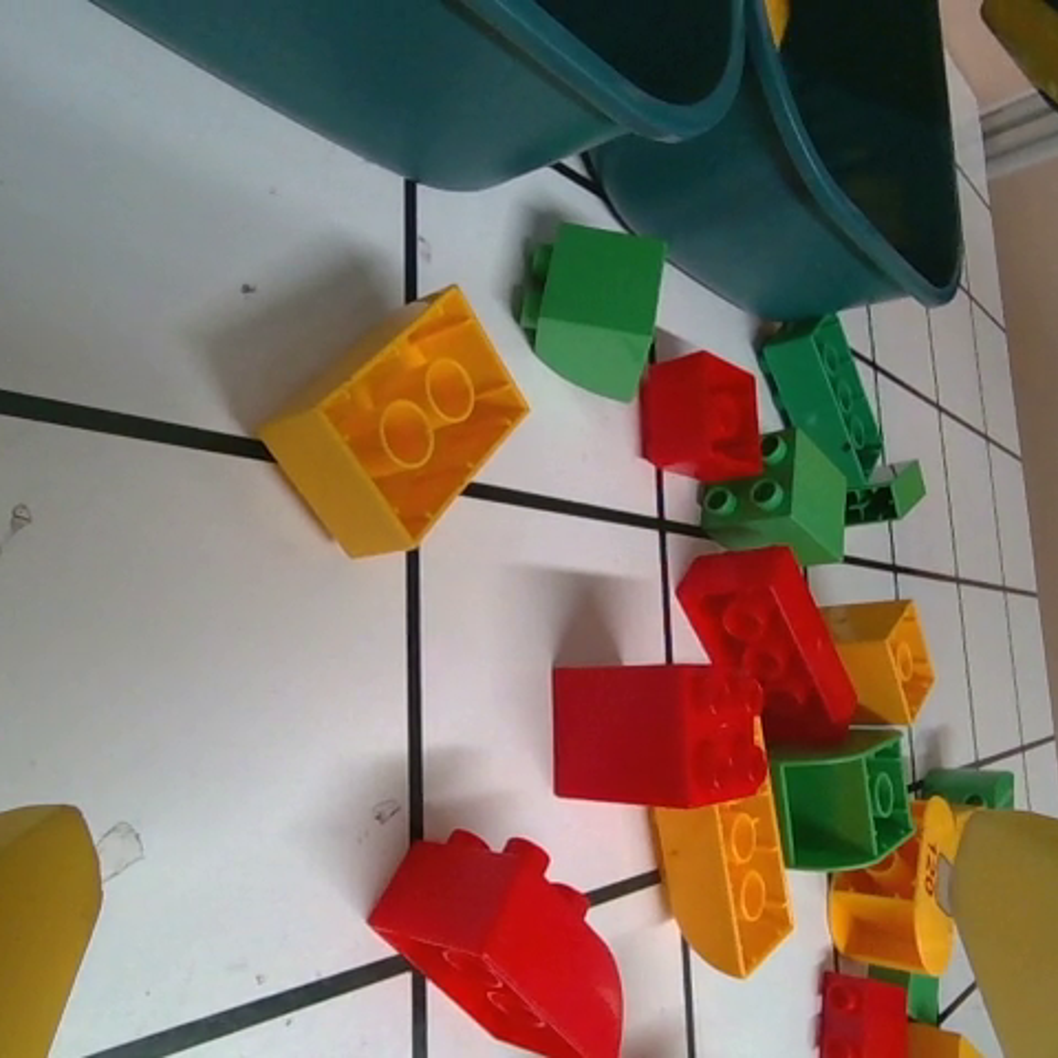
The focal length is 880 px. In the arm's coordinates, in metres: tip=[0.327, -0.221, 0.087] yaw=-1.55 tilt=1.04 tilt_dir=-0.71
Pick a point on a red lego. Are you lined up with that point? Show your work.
Red lego: pixel (499, 935)
Spot straight below the gripper: (168, 812)
Offset right in the image ≈ 0.047 m
Offset up in the image ≈ -0.022 m
Image right, in the arm's axes = (cos(yaw), sin(yaw)) = (cos(-1.55), sin(-1.55)) = (0.021, -1.000)
Image up, in the arm's axes = (-sin(yaw), cos(yaw)) = (1.000, 0.021)
Move = offset right × image right + offset up × image up = 0.047 × (0.021, -1.000) + (-0.022) × (1.000, 0.021) = (-0.021, -0.047) m
New position = tip + move = (0.327, -0.221) + (-0.021, -0.047) = (0.306, -0.268) m
Length of the move = √((-0.021)² + (-0.047)²) = 0.051 m
Lined up (within 0.02 m)? 0.051 ≥ 0.02, so no
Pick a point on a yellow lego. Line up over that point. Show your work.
Yellow lego: pixel (380, 441)
Spot straight below the gripper: (168, 812)
Offset right in the image ≈ 0.022 m
Offset up in the image ≈ 0.065 m
Image right, in the arm's axes = (cos(yaw), sin(yaw)) = (cos(-1.55), sin(-1.55)) = (0.021, -1.000)
Image up, in the arm's axes = (-sin(yaw), cos(yaw)) = (1.000, 0.021)
Move = offset right × image right + offset up × image up = 0.022 × (0.021, -1.000) + 0.065 × (1.000, 0.021) = (0.065, -0.021) m
New position = tip + move = (0.327, -0.221) + (0.065, -0.021) = (0.392, -0.242) m
Length of the move = √(0.065² + (-0.021)²) = 0.068 m
Already lined up (within 0.02 m)? 0.068 ≥ 0.02, so no
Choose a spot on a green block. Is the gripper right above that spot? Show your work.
Green block: pixel (596, 281)
Spot straight below the gripper: (168, 812)
Offset right in the image ≈ 0.089 m
Offset up in the image ≈ 0.125 m
Image right, in the arm's axes = (cos(yaw), sin(yaw)) = (cos(-1.55), sin(-1.55)) = (0.021, -1.000)
Image up, in the arm's axes = (-sin(yaw), cos(yaw)) = (1.000, 0.021)
Move = offset right × image right + offset up × image up = 0.089 × (0.021, -1.000) + 0.125 × (1.000, 0.021) = (0.127, -0.086) m
New position = tip + move = (0.327, -0.221) + (0.127, -0.086) = (0.454, -0.307) m
Length of the move = √(0.127² + (-0.086)²) = 0.153 m
Lined up (within 0.02 m)? 0.153 ≥ 0.02, so no
